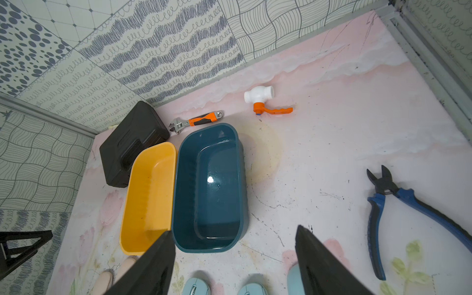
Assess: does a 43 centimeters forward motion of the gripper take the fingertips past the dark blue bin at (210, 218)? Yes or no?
Yes.
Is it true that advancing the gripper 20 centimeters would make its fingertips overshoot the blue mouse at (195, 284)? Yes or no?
Yes.
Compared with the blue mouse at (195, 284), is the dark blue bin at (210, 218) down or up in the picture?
Up.
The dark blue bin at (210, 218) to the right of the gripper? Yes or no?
No.
